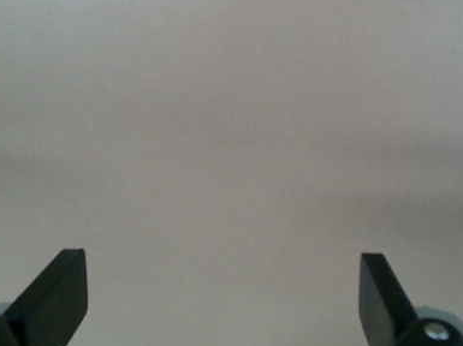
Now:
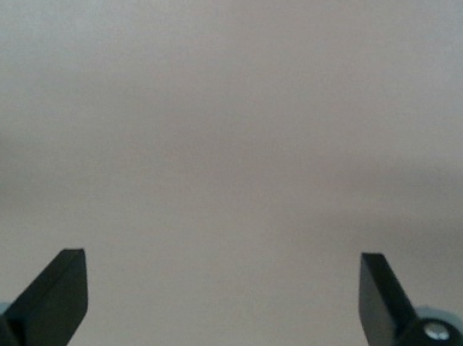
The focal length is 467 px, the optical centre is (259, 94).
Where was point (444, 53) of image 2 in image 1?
[446, 10]
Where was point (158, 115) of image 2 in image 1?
[156, 80]
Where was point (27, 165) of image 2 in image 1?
[27, 132]
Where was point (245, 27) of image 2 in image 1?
out of view
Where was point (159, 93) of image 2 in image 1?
[156, 56]
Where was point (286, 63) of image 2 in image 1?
[285, 23]
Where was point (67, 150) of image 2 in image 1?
[67, 116]
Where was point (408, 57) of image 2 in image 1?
[409, 15]
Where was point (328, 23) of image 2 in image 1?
out of view
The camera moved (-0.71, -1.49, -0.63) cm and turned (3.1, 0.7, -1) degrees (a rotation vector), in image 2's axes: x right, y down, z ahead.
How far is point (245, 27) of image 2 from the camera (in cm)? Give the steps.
Same point in image 1: out of view, so can't triangulate
Estimated depth: about 54.7 cm
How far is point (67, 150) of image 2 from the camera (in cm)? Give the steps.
Same point in image 1: (67, 116)
Lens distortion: small
With the camera's turn undone = (67, 116) rotated by (-3.1, -0.7, 1) degrees = (59, 138)
Parallax in y = 138 - 150 = -12 px
Pixels from centre = 138 - 94 = 44 px
Depth = (focal length * move down - pixels from centre * move ahead) / parallax = (467 * (-1.49) - 44 * (-0.63)) / (-12) = (-695.83 - (-27.72)) / (-12) = -668.11 / (-12) = 55.7 cm
